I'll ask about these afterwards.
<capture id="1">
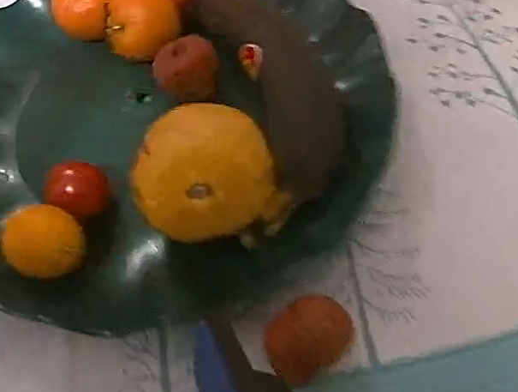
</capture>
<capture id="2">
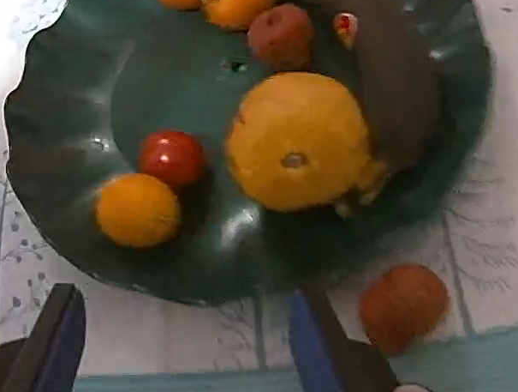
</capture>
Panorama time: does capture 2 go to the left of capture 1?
yes
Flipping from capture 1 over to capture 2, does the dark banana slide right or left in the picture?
right
